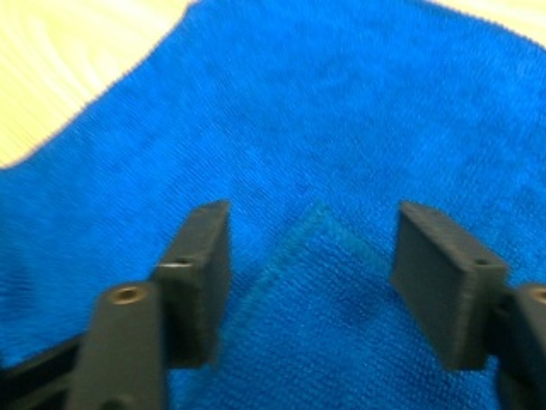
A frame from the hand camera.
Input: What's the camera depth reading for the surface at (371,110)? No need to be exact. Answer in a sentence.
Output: The surface at (371,110) has a depth from the camera of 15 centimeters.
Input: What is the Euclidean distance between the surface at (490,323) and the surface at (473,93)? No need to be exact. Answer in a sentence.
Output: Measured in 3D, the distance from the surface at (490,323) to the surface at (473,93) is 12 centimeters.
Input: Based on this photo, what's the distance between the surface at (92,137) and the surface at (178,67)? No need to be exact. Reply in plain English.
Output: Straight-line distance, the surface at (92,137) to the surface at (178,67): 5 centimeters.
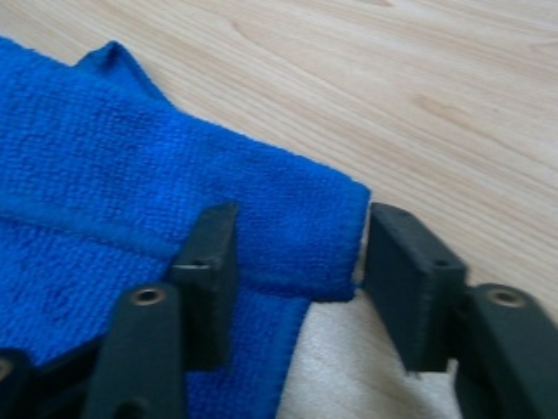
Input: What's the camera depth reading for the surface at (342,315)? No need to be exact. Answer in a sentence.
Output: The surface at (342,315) has a depth from the camera of 11 centimeters.
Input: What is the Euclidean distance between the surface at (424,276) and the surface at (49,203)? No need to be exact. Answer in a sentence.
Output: Measured in 3D, the distance from the surface at (424,276) to the surface at (49,203) is 9 centimeters.
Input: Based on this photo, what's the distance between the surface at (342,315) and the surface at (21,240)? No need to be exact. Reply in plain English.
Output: Straight-line distance, the surface at (342,315) to the surface at (21,240): 9 centimeters.
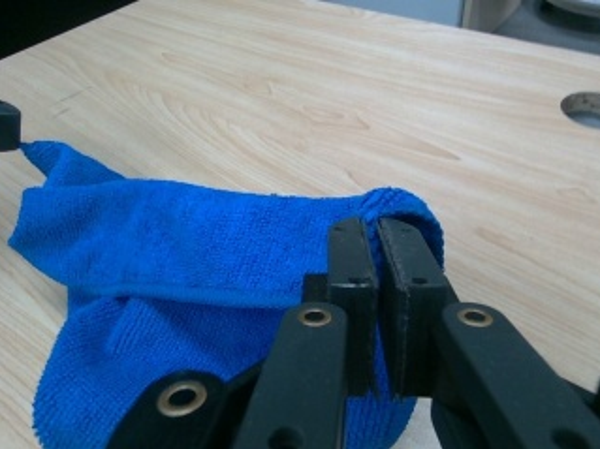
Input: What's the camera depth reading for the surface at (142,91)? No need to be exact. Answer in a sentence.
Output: The surface at (142,91) has a depth from the camera of 39 centimeters.
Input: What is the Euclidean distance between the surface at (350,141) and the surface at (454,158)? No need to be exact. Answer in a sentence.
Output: Measured in 3D, the distance from the surface at (350,141) to the surface at (454,158) is 7 centimeters.
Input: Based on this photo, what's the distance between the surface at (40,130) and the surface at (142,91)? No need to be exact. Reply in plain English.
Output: Straight-line distance, the surface at (40,130) to the surface at (142,91): 9 centimeters.
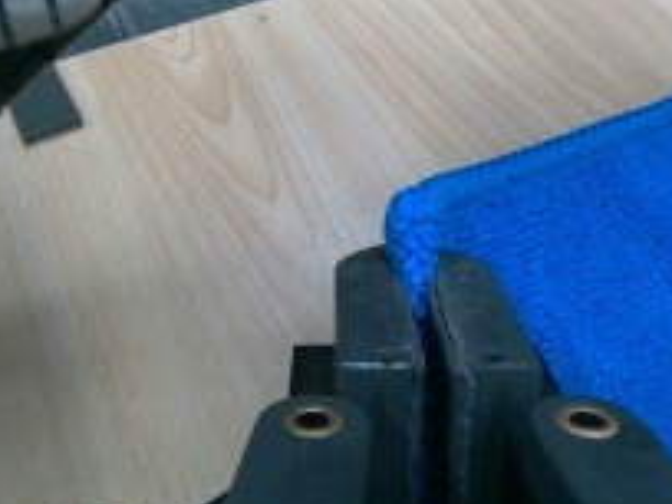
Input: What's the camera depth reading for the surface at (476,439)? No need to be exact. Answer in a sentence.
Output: The surface at (476,439) has a depth from the camera of 7 centimeters.
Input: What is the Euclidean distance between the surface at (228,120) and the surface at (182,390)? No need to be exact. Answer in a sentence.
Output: Measured in 3D, the distance from the surface at (228,120) to the surface at (182,390) is 10 centimeters.
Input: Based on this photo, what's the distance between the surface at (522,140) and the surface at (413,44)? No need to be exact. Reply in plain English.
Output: Straight-line distance, the surface at (522,140) to the surface at (413,44): 6 centimeters.
